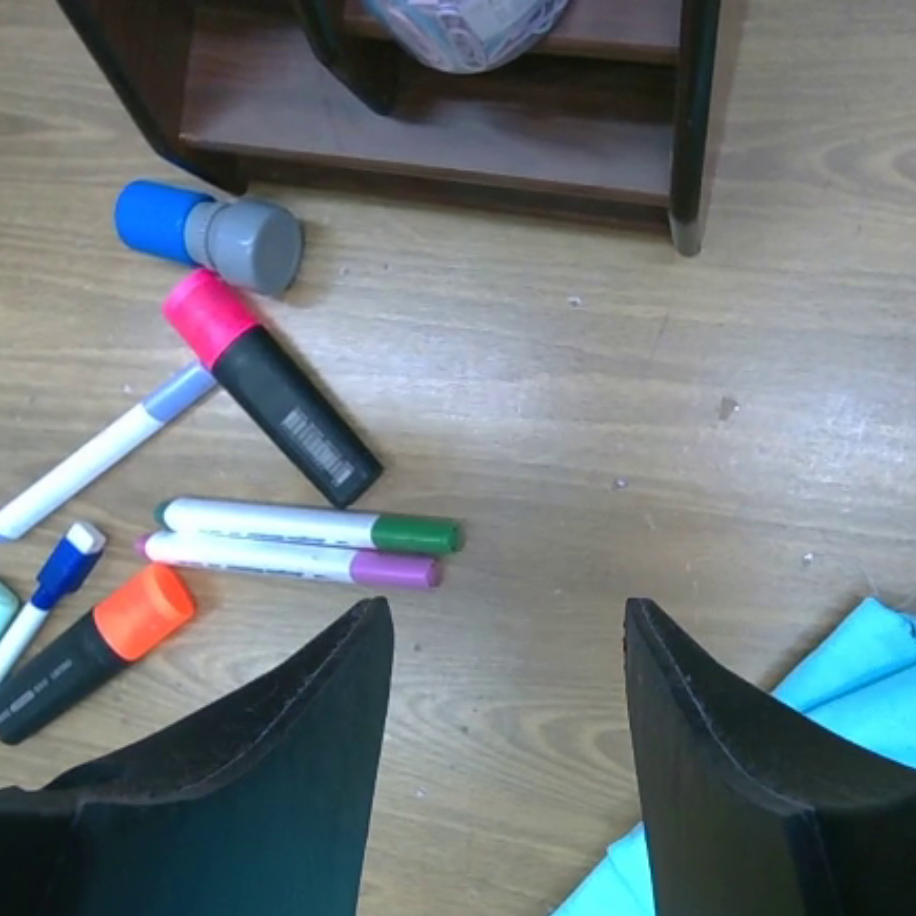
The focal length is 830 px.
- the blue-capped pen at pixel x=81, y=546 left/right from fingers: 17.7 centimeters left
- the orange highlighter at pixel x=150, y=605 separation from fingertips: 22.4 centimeters
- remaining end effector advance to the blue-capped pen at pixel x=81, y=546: 12.2 centimeters
